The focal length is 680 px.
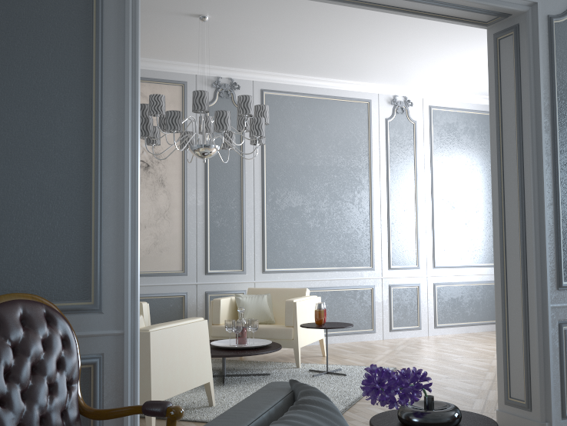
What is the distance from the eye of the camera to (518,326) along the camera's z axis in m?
3.55

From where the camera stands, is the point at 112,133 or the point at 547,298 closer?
the point at 112,133

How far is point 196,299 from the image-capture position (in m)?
6.46

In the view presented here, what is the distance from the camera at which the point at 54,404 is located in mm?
2200

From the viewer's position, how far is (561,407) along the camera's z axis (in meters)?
3.45

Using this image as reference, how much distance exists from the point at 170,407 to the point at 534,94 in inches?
96.1

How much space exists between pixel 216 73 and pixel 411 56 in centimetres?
188

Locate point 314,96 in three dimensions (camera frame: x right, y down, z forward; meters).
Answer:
(0.32, -1.21, 7.07)

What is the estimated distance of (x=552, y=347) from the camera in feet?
11.3

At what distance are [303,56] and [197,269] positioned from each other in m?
2.23

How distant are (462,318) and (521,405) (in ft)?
14.0

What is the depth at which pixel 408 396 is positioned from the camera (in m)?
2.05

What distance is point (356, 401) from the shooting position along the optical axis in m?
4.31

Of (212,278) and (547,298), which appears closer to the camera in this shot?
(547,298)

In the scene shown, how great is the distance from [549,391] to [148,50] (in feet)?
14.2

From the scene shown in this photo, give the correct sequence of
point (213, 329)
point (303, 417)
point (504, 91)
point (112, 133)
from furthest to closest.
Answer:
1. point (213, 329)
2. point (504, 91)
3. point (112, 133)
4. point (303, 417)

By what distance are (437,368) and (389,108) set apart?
312cm

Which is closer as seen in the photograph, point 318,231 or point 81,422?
point 81,422

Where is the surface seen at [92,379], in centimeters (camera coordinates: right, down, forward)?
(-70, 61, 251)

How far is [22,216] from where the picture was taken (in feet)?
8.04

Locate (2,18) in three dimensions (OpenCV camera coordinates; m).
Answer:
(-1.01, -0.70, 2.46)

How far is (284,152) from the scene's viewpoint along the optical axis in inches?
272

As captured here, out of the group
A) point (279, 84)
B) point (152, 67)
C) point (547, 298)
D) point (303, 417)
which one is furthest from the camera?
point (279, 84)
